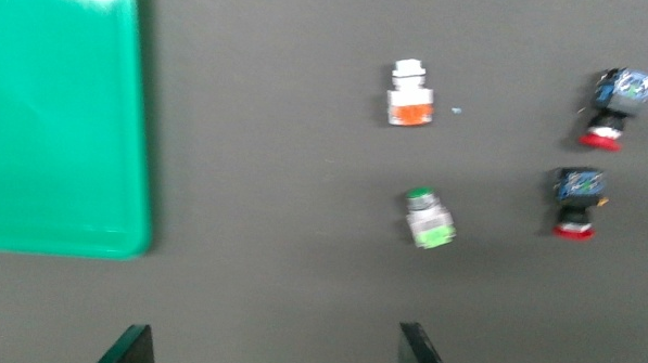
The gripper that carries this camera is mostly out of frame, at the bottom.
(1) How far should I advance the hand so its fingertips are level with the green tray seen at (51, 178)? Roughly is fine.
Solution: 33 centimetres
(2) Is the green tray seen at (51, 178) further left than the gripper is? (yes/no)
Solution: yes
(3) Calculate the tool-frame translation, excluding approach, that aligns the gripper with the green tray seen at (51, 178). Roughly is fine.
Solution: 29 centimetres to the left; 5 centimetres up
